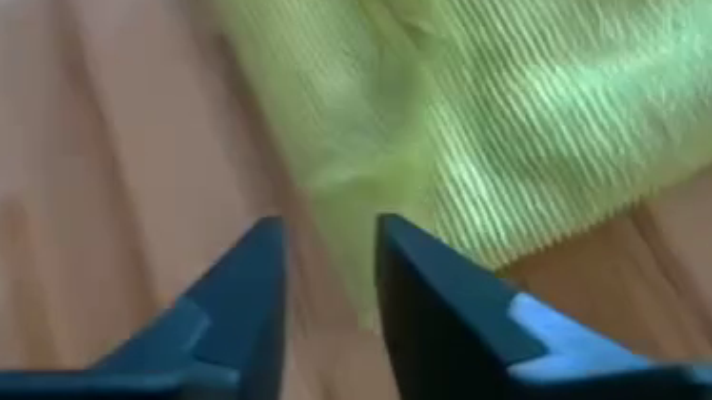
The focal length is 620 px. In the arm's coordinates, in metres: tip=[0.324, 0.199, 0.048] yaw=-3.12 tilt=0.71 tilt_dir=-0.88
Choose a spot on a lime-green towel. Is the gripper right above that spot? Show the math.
Lime-green towel: at (547, 0)
Where the gripper would land: (415, 243)
Gap right in the image ≈ 0.033 m
Gap up in the image ≈ 0.056 m
Image right, in the arm's axes = (cos(yaw), sin(yaw)) = (cos(-3.12), sin(-3.12)) = (-1.000, -0.022)
Image up, in the arm's axes = (-sin(yaw), cos(yaw)) = (0.022, -1.000)
Move = gap right × image right + gap up × image up = 0.033 × (-1.000, -0.022) + 0.056 × (0.022, -1.000) = (-0.032, -0.057) m
Target = tip + move = (0.324, 0.199) + (-0.032, -0.057) = (0.292, 0.142) m
Length of the move = √((-0.032)² + (-0.057)²) = 0.065 m
Lined up (within 0.02 m)? 0.065 ≥ 0.02, so no
